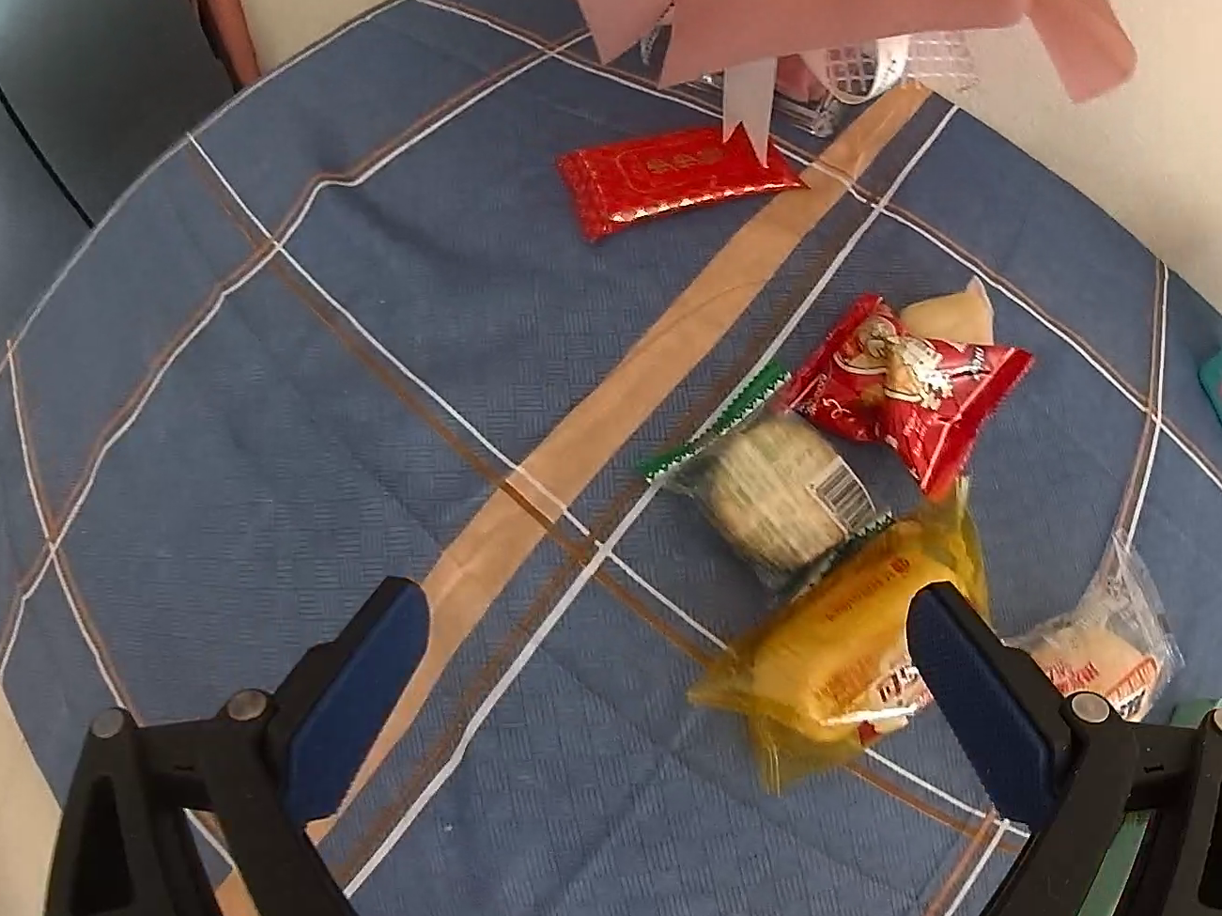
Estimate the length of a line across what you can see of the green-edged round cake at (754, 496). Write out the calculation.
True size ≈ 5.1 cm
Endpoints: (716, 528), (827, 439)
Size in pixels = √((827 - 716)² + (528 - 439)²) = 142 px
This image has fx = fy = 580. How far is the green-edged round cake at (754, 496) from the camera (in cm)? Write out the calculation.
Depth = focal length · true size / size in pixels = 580 · 5.1 / 142 = 20.8 cm
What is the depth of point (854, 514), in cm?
19.5
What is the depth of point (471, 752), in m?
0.166
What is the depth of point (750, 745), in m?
0.174
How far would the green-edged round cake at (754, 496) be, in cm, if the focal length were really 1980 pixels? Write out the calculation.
Depth = focal length · true size / size in pixels = 1980 · 5.1 / 142 = 71.1 cm
